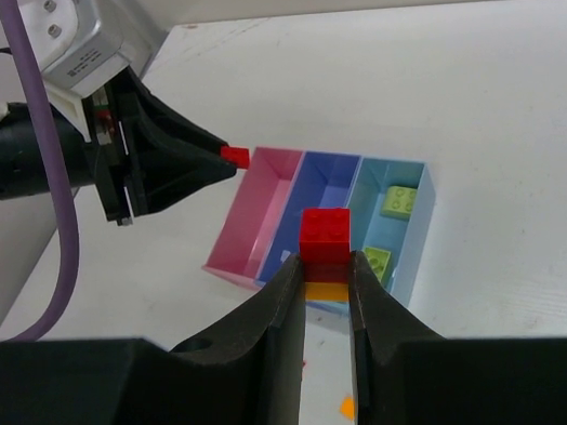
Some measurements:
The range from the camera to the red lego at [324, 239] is 134 mm.
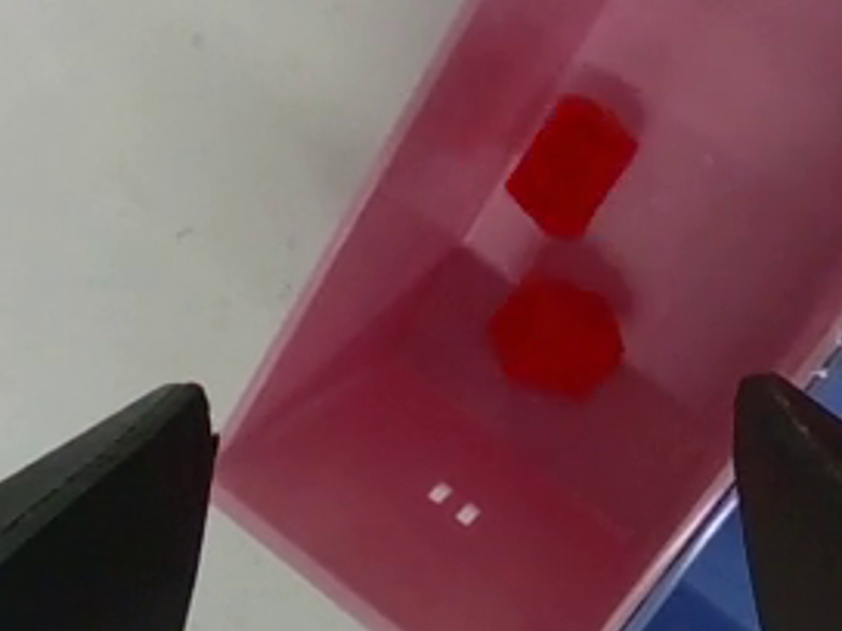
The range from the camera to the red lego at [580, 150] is 247 mm.
